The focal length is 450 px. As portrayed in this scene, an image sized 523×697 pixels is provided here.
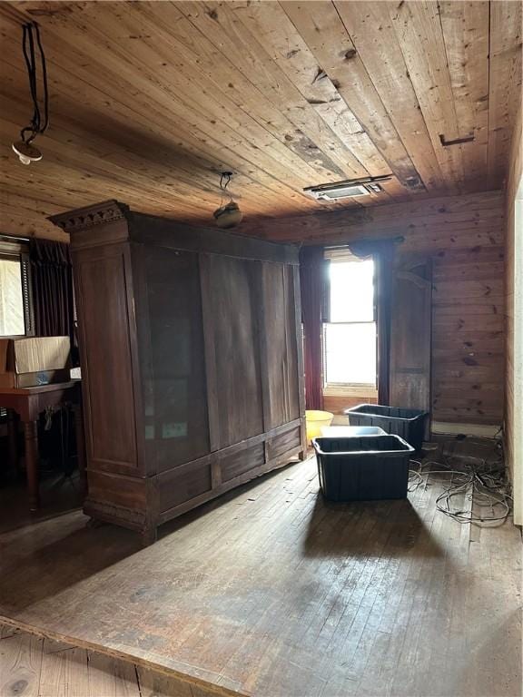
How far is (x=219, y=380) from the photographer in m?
3.30

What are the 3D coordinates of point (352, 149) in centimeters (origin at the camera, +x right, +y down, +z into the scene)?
(63, -138, 315)

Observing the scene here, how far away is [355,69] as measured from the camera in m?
2.13

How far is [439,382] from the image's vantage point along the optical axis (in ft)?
15.6

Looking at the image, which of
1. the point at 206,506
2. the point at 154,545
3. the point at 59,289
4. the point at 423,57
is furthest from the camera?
the point at 59,289

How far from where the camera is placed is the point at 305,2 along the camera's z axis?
1.64m

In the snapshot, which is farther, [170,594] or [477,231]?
[477,231]

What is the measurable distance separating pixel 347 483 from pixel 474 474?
1181mm

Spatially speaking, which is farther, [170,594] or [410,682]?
[170,594]

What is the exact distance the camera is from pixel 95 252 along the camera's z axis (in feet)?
9.16

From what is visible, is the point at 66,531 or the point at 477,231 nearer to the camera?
the point at 66,531

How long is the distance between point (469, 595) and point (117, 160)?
3352 millimetres

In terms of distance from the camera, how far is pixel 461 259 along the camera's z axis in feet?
15.0

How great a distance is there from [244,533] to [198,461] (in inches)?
22.2

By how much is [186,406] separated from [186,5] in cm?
215

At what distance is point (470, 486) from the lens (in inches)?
134

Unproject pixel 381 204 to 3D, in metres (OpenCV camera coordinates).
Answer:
(1.28, -1.53, 4.84)

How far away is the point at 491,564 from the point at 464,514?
0.62 meters

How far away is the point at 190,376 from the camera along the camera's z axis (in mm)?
3059

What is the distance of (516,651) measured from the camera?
1.74 metres

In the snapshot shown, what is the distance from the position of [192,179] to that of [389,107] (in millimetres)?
1731

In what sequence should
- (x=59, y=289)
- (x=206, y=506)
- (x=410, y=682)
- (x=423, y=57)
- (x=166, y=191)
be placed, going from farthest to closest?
1. (x=59, y=289)
2. (x=166, y=191)
3. (x=206, y=506)
4. (x=423, y=57)
5. (x=410, y=682)

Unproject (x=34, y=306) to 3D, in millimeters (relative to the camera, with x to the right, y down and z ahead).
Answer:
(-2388, -445, 4789)
